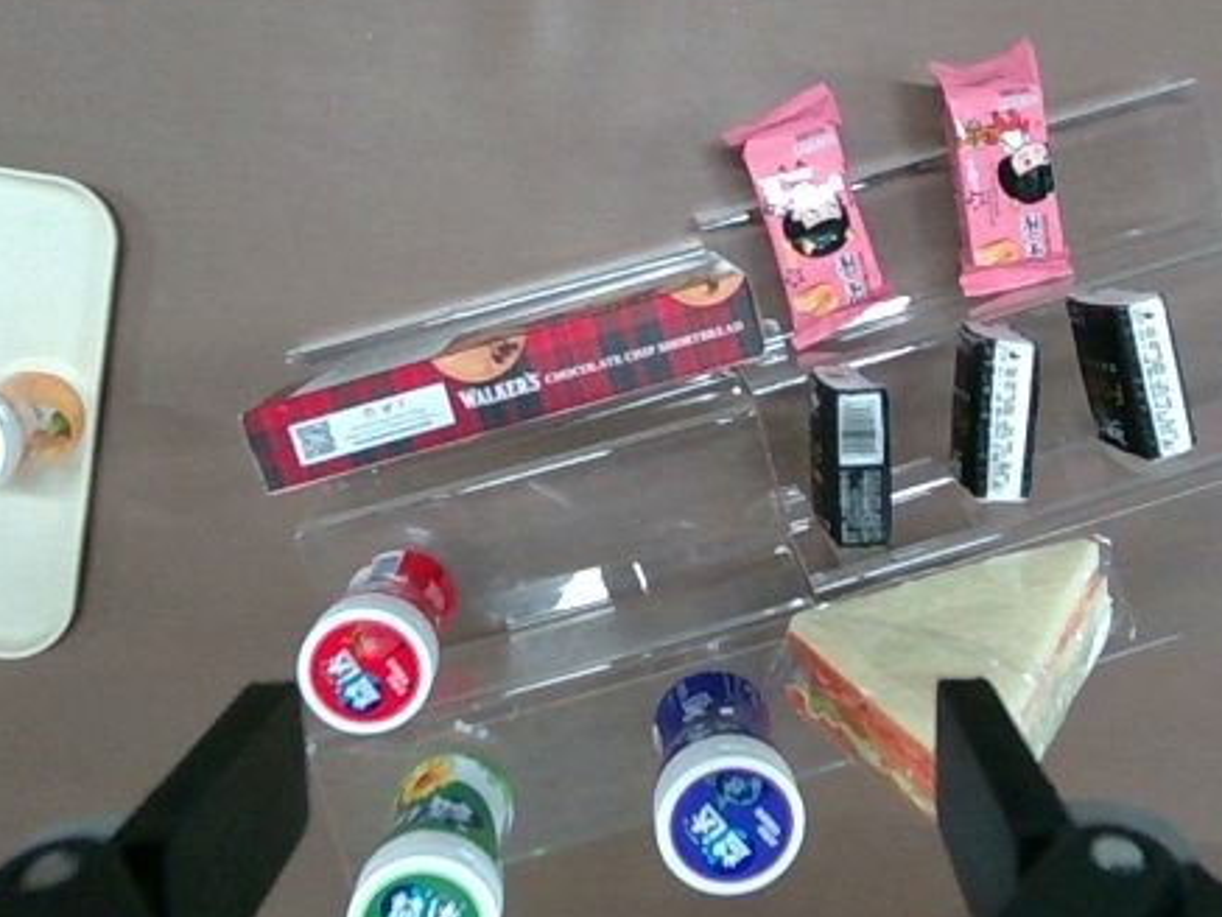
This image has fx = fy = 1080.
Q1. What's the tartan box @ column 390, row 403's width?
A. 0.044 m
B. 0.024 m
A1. A

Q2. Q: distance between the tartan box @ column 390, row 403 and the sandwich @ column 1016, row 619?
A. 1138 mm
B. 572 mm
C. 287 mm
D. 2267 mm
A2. C

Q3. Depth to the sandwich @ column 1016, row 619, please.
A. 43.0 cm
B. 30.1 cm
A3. A

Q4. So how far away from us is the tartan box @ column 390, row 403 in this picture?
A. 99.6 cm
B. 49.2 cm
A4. B

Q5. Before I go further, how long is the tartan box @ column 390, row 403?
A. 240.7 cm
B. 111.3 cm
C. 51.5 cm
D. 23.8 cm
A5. D

